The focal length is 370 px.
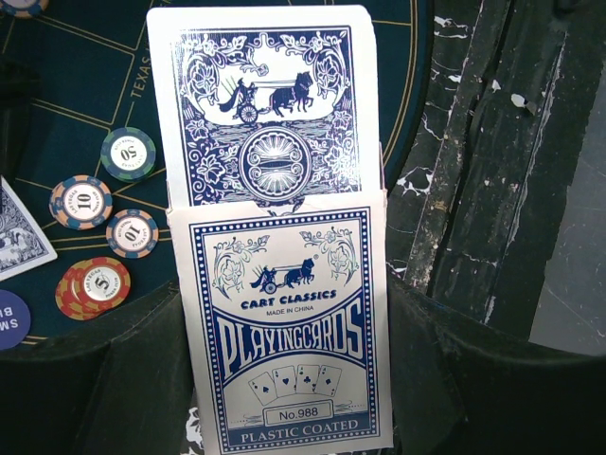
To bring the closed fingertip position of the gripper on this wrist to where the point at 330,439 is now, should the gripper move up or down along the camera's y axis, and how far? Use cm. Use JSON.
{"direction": "down", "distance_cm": 5.2}

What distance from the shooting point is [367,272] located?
117mm

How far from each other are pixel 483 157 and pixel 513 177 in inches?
1.53

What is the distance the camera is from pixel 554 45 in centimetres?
38.0

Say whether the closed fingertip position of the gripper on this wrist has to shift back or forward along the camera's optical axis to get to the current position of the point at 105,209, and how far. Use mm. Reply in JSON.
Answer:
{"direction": "forward", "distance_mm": 132}

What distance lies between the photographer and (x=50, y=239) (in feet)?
0.949

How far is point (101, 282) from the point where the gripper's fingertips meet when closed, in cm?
19.6

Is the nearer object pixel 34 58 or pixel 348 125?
pixel 348 125

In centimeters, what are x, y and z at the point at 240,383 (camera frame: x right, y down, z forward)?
(-1.7, 4.7, 11.5)

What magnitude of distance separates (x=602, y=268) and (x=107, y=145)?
1.654 ft

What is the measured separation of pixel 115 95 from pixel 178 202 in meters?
0.241

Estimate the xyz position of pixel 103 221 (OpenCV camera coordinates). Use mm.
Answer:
(-147, -7, 282)

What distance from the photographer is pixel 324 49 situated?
0.107m

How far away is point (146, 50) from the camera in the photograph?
0.299 m

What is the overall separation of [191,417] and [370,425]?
247mm

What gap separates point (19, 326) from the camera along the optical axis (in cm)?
28.3

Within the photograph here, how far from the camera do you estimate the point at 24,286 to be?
0.939 ft

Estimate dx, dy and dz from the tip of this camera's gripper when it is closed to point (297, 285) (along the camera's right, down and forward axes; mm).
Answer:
(2, -1, -36)

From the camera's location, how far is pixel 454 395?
7.2cm

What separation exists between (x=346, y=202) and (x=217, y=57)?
5.5cm

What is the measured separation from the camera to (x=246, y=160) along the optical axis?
10.7cm

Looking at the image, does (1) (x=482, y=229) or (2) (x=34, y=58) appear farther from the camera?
(1) (x=482, y=229)

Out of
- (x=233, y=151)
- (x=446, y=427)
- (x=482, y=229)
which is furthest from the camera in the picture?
(x=482, y=229)

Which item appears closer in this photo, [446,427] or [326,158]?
[446,427]

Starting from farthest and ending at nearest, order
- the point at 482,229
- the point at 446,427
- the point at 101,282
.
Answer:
the point at 482,229 → the point at 101,282 → the point at 446,427

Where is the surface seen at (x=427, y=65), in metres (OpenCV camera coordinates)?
(0.124, -0.156, 0.348)

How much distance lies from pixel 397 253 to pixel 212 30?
0.288 metres
